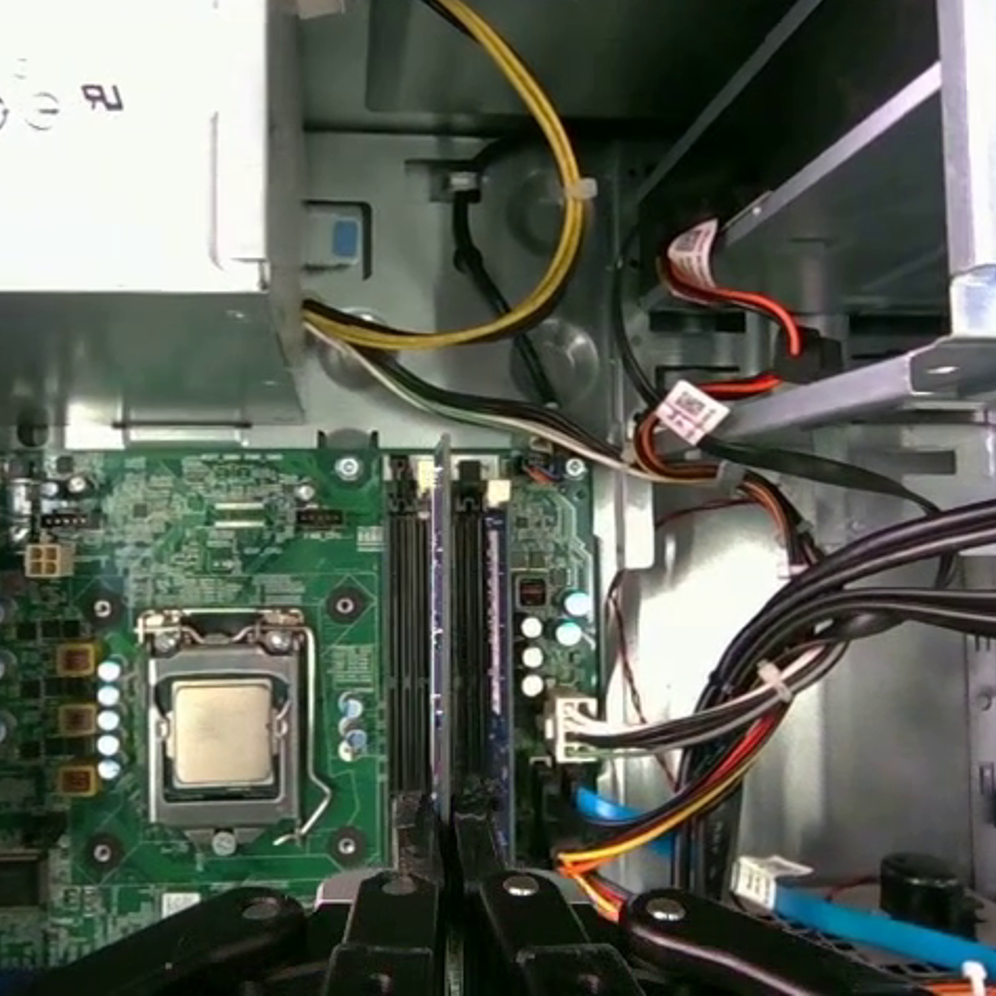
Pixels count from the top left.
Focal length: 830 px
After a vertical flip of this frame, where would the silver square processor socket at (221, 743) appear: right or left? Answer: left
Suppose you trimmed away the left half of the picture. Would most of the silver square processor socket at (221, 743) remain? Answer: no
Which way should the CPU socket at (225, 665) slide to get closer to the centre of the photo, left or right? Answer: right
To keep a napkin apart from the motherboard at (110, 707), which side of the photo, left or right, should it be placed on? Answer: right
